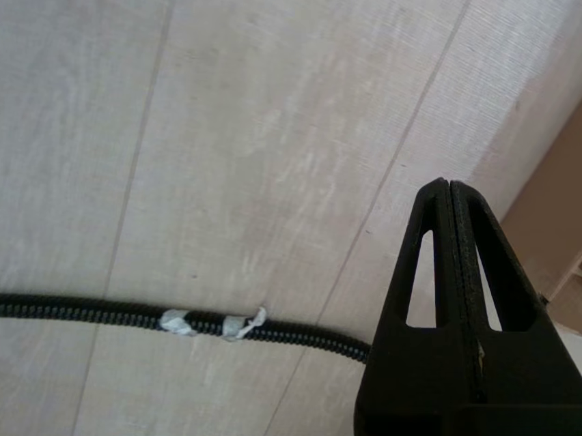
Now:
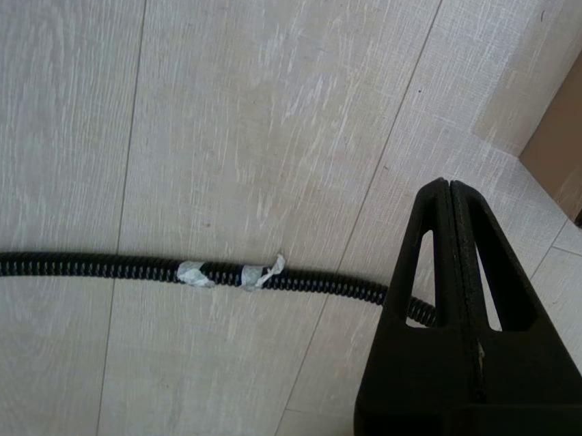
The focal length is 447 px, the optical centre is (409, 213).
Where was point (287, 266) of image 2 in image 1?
[268, 318]
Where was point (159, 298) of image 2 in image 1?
[141, 343]
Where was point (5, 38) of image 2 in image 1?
[20, 101]
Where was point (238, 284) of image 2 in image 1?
[219, 334]
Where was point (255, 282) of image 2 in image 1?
[236, 334]
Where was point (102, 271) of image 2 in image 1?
[88, 316]
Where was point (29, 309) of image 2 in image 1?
[9, 348]
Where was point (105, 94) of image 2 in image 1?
[108, 154]
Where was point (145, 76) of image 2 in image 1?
[147, 140]
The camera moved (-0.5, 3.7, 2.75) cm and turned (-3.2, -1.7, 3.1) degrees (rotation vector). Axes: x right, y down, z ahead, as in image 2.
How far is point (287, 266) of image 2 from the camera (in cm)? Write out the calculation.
Match in image 1: (268, 318)
Lens distortion: small
Without the rotation = (268, 318) rotated by (3.2, 1.7, -3.1) degrees = (289, 298)
Disparity in y = 298 - 266 = 32 px
Pixels from centre = 298 - 213 = 85 px
Depth = (focal length · move down - pixels from centre · move ahead) / disparity = (447 · 3.7 - 85 · 2.75) / 32 = (1653.9 - 233.75) / 32 = 1420.15 / 32 = 44.4 cm
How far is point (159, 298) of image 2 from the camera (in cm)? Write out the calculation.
Match in image 1: (141, 343)
Lens distortion: small
Without the rotation = (141, 343) rotated by (3.2, 1.7, -3.1) degrees = (169, 328)
Disparity in y = 328 - 298 = 30 px
Pixels from centre = 328 - 213 = 115 px
Depth = (focal length · move down - pixels from centre · move ahead) / disparity = (447 · 3.7 - 115 · 2.75) / 30 = (1653.9 - 316.25) / 30 = 1337.65 / 30 = 44.6 cm
